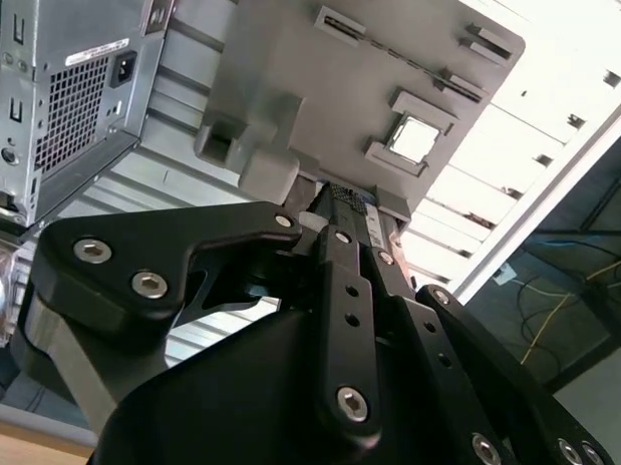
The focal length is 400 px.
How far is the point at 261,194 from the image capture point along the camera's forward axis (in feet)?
0.767

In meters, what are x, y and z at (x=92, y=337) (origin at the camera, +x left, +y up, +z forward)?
(0.040, -0.019, 0.072)

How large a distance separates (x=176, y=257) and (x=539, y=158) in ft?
1.244

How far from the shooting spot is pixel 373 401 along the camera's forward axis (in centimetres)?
6.8

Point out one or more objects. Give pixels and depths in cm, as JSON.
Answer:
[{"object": "small processor chip", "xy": [413, 139], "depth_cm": 34.0}]

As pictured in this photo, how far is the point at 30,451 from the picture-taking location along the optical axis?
1.790m

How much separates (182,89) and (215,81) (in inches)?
1.31

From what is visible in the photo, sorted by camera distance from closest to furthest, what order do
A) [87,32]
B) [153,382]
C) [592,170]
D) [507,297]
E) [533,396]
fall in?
[153,382] < [533,396] < [87,32] < [592,170] < [507,297]

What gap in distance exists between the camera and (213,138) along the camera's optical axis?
1.100 feet

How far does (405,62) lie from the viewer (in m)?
0.317

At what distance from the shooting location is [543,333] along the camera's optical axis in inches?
63.73

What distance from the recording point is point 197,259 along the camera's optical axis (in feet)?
0.299

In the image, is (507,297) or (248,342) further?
(507,297)

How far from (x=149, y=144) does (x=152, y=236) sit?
0.323 metres

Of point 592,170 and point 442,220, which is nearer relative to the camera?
point 442,220

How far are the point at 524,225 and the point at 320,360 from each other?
39.6 cm

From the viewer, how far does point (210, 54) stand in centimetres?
33.0

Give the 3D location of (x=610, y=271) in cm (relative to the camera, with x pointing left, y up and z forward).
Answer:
(-108.0, -13.9, 141.0)
